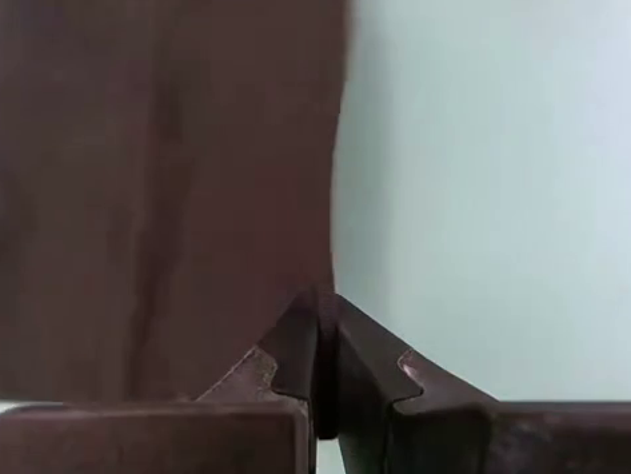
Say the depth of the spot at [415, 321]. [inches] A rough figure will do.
6 in

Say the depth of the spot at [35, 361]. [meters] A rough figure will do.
0.16 m

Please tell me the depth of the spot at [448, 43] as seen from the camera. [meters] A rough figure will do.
0.19 m

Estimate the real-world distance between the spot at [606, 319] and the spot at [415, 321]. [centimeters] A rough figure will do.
6 cm

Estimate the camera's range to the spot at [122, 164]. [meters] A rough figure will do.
0.17 m

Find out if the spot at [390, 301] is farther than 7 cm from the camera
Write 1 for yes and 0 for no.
1

